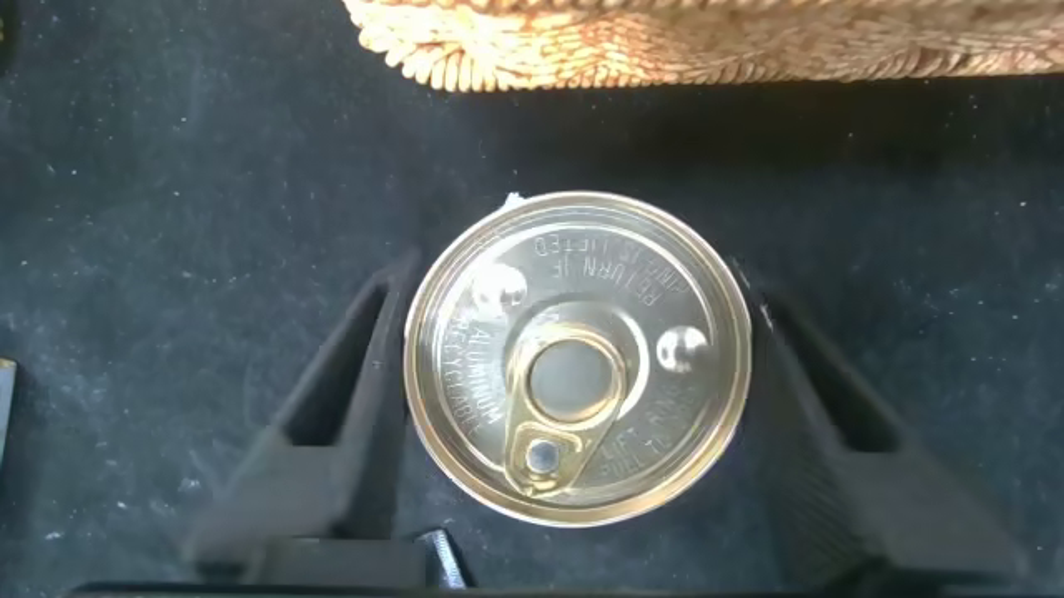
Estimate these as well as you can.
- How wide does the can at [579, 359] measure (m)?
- My estimate is 0.071 m.
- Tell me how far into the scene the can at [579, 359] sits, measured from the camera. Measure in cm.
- Its depth is about 10.8 cm.
